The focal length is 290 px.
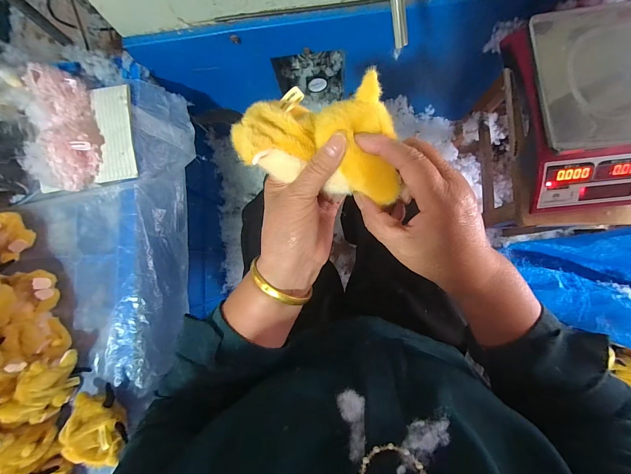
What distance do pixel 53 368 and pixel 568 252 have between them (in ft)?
4.08

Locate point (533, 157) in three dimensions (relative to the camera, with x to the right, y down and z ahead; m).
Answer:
(0.364, -0.132, 0.489)

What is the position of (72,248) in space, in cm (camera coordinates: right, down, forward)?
(-43.5, 2.0, 52.4)

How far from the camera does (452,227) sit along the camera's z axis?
0.669 feet

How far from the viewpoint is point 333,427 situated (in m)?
0.19

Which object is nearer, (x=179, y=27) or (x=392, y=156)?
(x=392, y=156)

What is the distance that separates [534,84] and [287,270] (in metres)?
0.51

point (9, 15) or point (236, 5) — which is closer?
point (236, 5)

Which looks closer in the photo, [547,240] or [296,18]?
[296,18]

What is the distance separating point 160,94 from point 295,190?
1.677ft

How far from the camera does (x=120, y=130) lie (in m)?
0.52

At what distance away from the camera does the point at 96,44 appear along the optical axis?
43.58 inches

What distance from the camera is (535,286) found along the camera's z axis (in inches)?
31.70

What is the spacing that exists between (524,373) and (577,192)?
406mm

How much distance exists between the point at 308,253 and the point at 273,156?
0.08 meters

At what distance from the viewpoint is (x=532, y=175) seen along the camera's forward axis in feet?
1.63

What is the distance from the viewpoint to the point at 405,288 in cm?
42.5

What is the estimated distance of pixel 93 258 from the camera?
51.3 cm

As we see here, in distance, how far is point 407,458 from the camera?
0.553ft

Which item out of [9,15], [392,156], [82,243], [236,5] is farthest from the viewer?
[9,15]

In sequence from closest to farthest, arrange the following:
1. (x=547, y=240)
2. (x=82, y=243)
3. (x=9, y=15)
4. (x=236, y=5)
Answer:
(x=236, y=5), (x=82, y=243), (x=547, y=240), (x=9, y=15)

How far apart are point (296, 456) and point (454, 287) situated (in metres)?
0.16

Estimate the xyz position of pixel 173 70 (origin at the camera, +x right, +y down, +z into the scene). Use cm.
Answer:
(-28.6, -33.5, 59.0)
